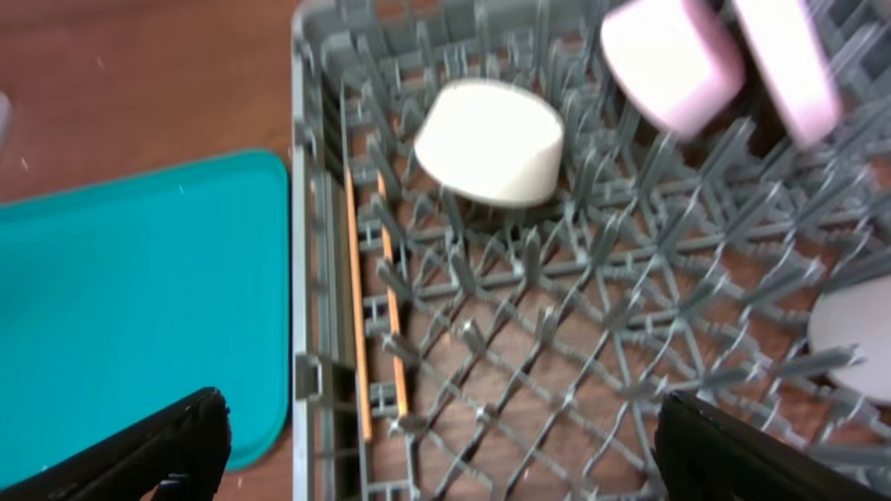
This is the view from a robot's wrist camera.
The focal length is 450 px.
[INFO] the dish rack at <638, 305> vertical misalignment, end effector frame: Down: 8.8 centimeters.
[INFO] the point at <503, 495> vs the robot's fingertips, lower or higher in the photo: Lower.
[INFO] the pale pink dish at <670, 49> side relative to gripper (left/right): Right.
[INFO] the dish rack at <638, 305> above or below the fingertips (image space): Above.
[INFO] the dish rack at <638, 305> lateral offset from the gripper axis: Right: 13.0 centimeters.
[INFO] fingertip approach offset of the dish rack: 18.6 centimeters.
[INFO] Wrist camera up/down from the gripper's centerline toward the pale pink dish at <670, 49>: Up.
